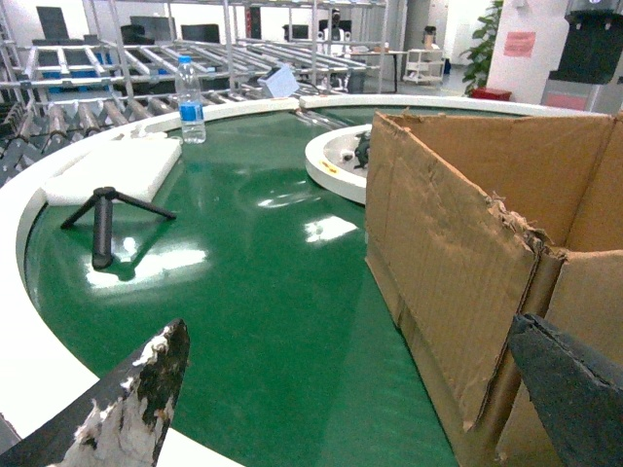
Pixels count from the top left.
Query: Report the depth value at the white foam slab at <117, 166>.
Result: ~79.4 centimeters
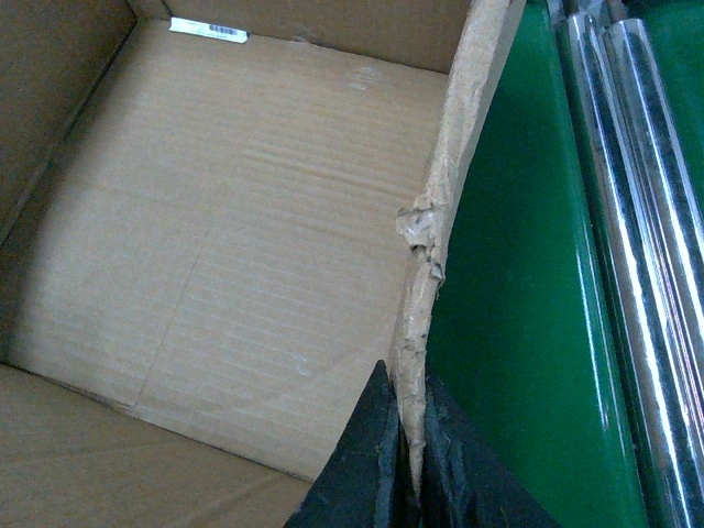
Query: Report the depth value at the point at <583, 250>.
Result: ~31.6 centimeters
